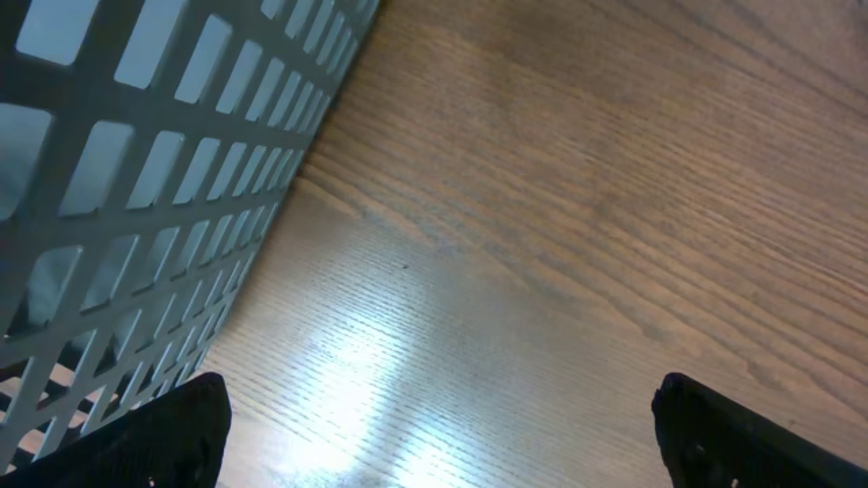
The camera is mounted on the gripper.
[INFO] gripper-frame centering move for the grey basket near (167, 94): left: 0.074 metres; up: 0.057 metres
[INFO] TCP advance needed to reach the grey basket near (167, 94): 0.057 metres
